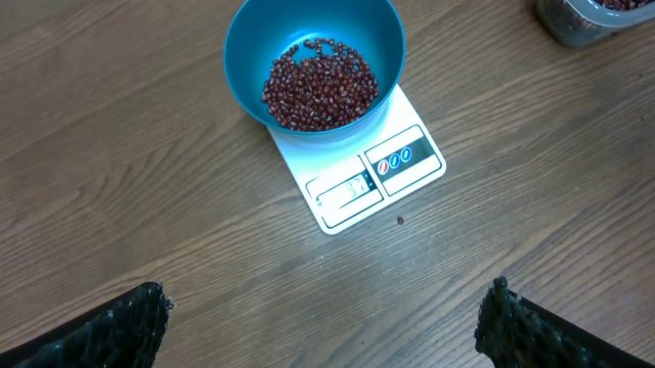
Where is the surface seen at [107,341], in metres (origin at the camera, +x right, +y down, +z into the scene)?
(-0.048, 0.034, 0.072)

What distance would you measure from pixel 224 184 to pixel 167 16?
0.832ft

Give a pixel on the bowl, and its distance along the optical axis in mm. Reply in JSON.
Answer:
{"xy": [251, 46], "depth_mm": 342}

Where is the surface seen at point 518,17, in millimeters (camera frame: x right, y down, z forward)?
(233, -206, 406)

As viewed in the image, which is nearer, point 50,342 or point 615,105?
point 50,342

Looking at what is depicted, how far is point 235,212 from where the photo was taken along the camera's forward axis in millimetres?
383

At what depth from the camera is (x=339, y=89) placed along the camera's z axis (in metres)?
0.350

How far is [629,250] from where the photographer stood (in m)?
0.343

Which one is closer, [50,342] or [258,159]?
[50,342]

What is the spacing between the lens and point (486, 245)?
355 millimetres

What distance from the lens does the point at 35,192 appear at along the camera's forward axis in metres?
0.408

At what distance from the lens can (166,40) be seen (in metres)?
0.439

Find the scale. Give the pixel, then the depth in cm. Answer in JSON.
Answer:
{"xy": [338, 153], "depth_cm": 36.3}

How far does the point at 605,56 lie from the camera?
387mm

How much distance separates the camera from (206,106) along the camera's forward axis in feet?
1.358

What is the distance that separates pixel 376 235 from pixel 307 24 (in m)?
0.246

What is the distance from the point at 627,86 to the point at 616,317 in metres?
0.257

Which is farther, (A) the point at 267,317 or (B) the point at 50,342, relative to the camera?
(A) the point at 267,317

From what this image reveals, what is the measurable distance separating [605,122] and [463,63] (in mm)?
171
